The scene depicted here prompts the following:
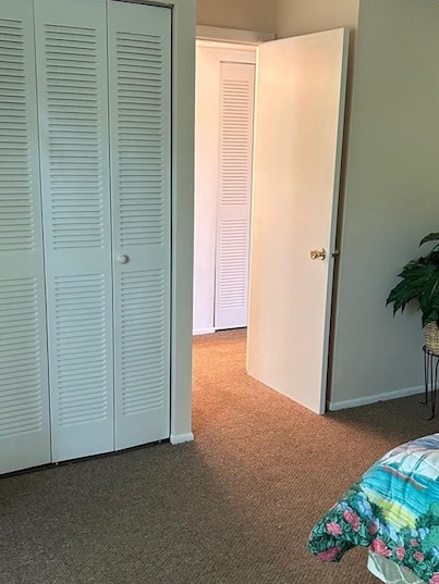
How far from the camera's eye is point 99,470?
3113 mm

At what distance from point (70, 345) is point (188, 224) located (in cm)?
79

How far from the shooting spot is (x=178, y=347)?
3.29 metres

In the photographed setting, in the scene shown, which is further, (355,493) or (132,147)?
(132,147)

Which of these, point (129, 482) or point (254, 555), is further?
point (129, 482)

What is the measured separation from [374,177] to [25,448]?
231 centimetres

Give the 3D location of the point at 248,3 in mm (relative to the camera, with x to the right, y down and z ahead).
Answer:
(172, -1685, 3945)

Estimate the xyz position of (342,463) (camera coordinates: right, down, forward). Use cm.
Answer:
(60, 84, 323)

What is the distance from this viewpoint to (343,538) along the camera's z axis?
2.02 metres

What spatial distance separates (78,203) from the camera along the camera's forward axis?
2.95m

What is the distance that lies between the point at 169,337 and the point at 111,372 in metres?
0.33

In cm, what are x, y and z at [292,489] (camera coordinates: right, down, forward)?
(33, 90, 298)

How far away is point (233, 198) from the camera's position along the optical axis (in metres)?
5.38

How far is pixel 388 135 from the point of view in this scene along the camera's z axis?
369 centimetres

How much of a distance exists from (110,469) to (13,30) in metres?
1.96

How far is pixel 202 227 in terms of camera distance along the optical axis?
5314 millimetres

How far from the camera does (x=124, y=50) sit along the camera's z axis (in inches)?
115

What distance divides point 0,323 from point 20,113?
89 centimetres

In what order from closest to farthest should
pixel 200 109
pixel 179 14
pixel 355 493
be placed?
pixel 355 493, pixel 179 14, pixel 200 109

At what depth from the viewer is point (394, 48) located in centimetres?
359

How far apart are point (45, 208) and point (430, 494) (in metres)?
1.94

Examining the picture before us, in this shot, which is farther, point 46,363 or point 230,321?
point 230,321

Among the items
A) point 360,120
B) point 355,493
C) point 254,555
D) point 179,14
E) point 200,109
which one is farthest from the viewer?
point 200,109
